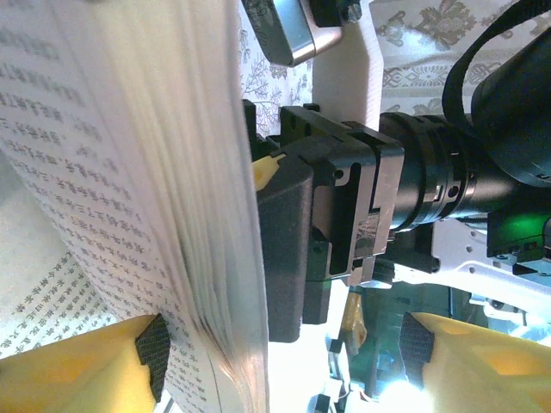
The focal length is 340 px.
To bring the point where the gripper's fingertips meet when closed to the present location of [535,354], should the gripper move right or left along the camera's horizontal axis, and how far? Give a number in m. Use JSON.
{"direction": "right", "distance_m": 0.050}

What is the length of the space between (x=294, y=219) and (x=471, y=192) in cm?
11.1

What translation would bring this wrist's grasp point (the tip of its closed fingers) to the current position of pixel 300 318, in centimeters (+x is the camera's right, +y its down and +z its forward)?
(0.6, 0.2, 1.7)

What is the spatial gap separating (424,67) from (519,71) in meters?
0.42

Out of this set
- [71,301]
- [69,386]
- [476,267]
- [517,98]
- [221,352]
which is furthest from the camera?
[476,267]

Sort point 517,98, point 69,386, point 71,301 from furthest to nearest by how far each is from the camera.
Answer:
point 71,301, point 517,98, point 69,386

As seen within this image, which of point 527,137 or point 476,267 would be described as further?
point 476,267

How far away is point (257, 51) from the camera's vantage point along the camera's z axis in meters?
0.29

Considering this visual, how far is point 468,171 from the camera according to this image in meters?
0.15

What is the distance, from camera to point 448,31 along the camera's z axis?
454 millimetres

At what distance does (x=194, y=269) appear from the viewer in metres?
0.08

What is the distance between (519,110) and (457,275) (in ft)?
0.69

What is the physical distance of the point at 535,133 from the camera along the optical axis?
12.2cm

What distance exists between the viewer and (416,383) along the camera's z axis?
0.278 ft

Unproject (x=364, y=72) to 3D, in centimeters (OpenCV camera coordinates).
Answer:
(3.2, -5.0, 12.4)

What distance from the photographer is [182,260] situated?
0.08 m

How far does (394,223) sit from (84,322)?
0.498ft

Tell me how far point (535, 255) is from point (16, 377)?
0.674 ft

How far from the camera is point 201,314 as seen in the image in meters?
0.09

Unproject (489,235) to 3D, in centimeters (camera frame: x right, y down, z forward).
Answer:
(12.1, 1.6, 19.0)

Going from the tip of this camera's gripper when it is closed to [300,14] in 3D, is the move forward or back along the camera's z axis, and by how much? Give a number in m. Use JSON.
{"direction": "forward", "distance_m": 0.018}

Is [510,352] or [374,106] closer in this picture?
[510,352]

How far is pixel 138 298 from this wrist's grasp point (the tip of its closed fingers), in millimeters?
45

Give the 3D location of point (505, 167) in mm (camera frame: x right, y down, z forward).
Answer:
(95, -17, 139)

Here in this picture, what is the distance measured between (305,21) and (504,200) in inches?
5.40

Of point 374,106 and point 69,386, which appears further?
point 374,106

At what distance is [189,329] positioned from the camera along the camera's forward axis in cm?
9.5
